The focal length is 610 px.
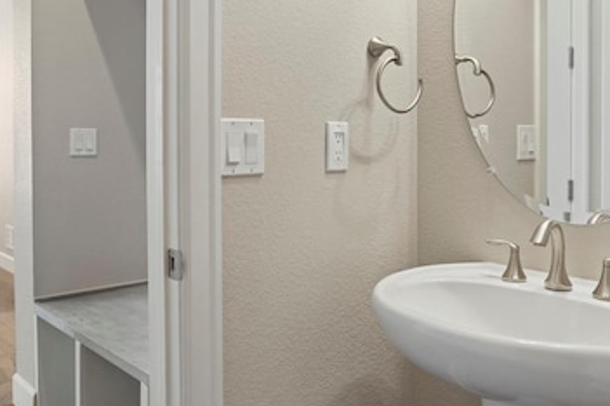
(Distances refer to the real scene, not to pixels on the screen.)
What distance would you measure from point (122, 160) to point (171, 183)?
158cm

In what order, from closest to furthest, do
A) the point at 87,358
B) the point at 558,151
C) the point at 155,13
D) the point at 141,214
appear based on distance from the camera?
the point at 155,13 < the point at 558,151 < the point at 87,358 < the point at 141,214

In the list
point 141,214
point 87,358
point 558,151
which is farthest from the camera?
point 141,214

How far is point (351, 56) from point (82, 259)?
5.41ft

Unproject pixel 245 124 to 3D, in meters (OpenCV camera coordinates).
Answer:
(-0.12, -0.17, 1.29)

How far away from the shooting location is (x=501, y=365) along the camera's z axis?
0.99 metres

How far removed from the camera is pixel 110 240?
2.67 meters

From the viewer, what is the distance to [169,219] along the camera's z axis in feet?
4.02

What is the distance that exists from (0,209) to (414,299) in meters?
4.69

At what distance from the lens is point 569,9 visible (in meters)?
1.37

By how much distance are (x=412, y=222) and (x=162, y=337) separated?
0.75 meters

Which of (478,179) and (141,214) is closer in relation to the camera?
(478,179)

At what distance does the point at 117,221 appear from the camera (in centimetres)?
267

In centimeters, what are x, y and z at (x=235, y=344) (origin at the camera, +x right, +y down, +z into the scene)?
(-15, 30, 133)

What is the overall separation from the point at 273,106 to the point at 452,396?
90cm

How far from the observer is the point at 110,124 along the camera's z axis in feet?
8.61

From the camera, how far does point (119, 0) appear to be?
2595mm

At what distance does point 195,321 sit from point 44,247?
1.50 m

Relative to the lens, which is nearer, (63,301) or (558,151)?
(558,151)

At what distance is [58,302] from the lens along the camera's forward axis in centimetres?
249

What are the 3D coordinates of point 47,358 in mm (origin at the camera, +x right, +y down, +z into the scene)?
(-1020, 610, 2500)

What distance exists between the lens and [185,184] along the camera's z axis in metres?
1.20

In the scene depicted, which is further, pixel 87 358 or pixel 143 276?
pixel 143 276
